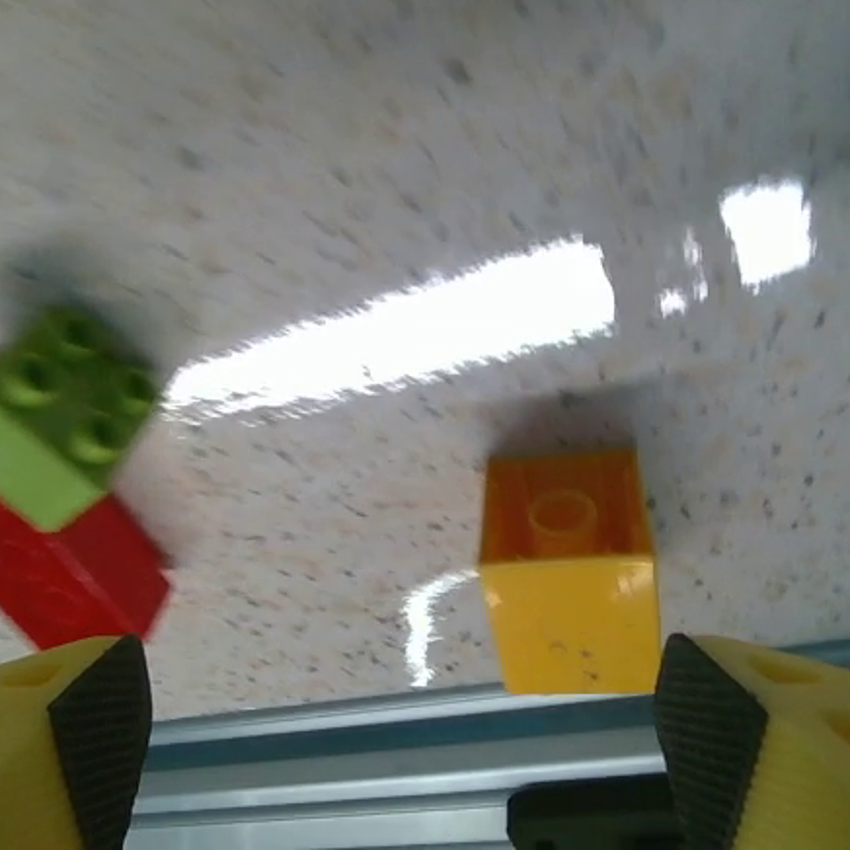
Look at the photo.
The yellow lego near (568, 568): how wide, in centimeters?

3.1

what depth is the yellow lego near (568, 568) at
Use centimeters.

13.7

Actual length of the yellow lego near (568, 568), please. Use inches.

1.9

